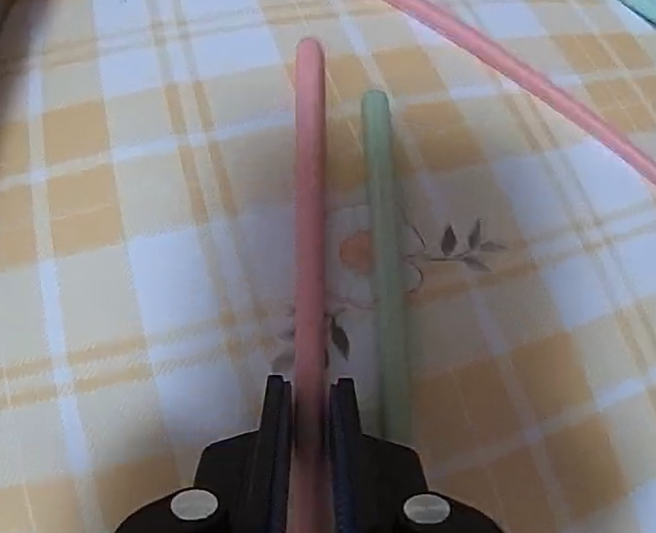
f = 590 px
<question>What is the distance between the camera and the spot at pixel <484, 171>? Measure in m. Answer in a sentence.</question>
<answer>The spot at pixel <484, 171> sits about 0.169 meters away.</answer>
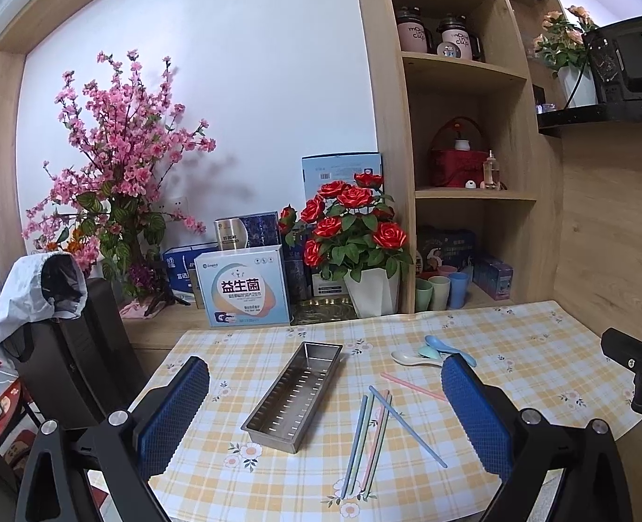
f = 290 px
<question>What is the distance between the camera and the spot at pixel <500, 412>? Measure in m. Answer in a sentence.</question>
<answer>The spot at pixel <500, 412> sits about 0.068 meters away.</answer>
